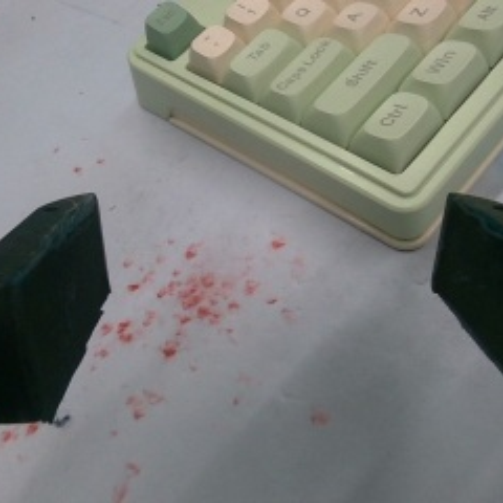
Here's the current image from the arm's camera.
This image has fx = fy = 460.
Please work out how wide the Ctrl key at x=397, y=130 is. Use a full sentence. Edge to edge, the Ctrl key at x=397, y=130 spans 2.2 cm.
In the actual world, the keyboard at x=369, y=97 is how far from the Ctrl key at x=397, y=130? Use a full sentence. The keyboard at x=369, y=97 and the Ctrl key at x=397, y=130 are 1.7 cm apart.
